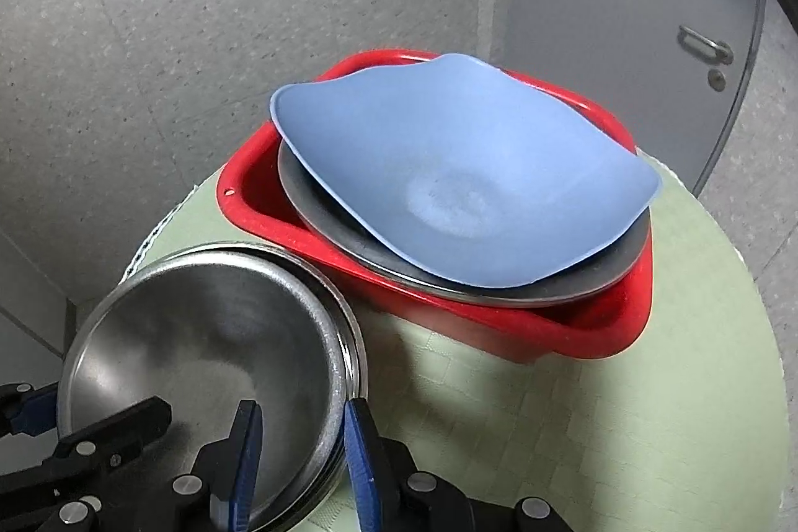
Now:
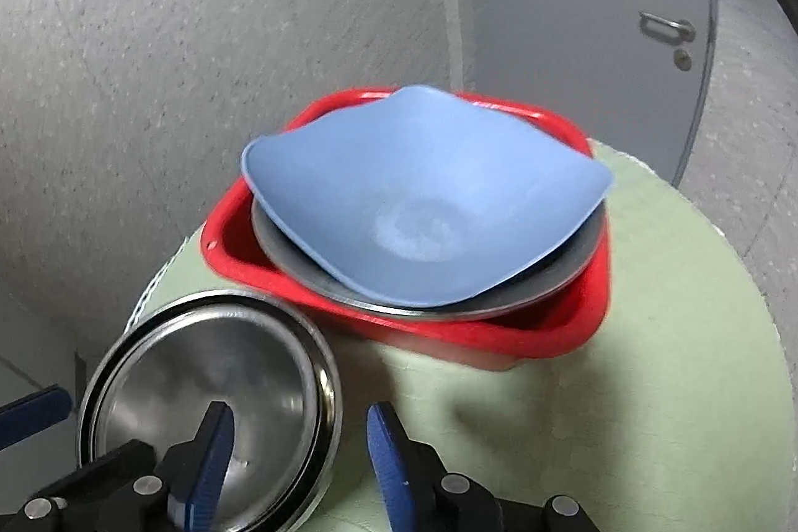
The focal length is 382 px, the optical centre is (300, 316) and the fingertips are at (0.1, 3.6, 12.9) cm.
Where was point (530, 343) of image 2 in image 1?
[572, 341]
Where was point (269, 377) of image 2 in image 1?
[288, 344]
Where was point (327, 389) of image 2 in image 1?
[352, 364]
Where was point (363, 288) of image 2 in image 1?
[403, 255]
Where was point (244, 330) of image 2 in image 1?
[263, 288]
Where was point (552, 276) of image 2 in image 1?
[596, 274]
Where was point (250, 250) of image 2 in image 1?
[272, 201]
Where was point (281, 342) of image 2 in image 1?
[304, 306]
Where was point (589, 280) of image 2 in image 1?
[632, 284]
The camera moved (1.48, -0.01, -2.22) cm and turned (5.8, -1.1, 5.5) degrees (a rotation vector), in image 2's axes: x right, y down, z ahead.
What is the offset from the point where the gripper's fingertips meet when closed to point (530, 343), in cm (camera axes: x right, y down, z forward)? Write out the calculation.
In image 1: (572, 341)
Lens distortion: too large to triangulate
Depth: about 15.4 cm
Right of the camera: about 10.7 cm
Down from the camera: about 1.3 cm
Offset = (right, down, depth) - fingertips = (10.7, 1.3, 15.4) - (0.1, 3.6, 12.9) = (10.6, -2.3, 2.5) cm
Would closing now pinch that exact spot? no
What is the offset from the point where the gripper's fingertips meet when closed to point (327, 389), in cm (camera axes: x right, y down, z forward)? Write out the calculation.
In image 1: (352, 364)
Lens distortion: small
Corrected for the turn = (352, 364) rotated by (-5.8, 1.1, -5.5) degrees = (367, 398)
Parallax in x = 367 - 327 = 40 px
Pixels from centre = 367 - 300 = 67 px
Depth = (focal length * move right - pixels from centre * move ahead) / parallax = (382 * 1.48 - 67 * (-2.22)) / 40 = (565.36 - (-148.74)) / 40 = 714.1 / 40 = 17.9 cm
Right of the camera = (x - centre x) * depth / focal length = (327 - 300) * 17.9 / 382 = 1.3 cm
Down from the camera = (y - centre y) * depth / focal length = (389 - 316) * 17.9 / 382 = 3.4 cm
Offset = (right, down, depth) - fingertips = (1.3, 3.4, 17.9) - (0.1, 3.6, 12.9) = (1.2, -0.2, 5.0) cm
Would closing now pinch that exact spot? no
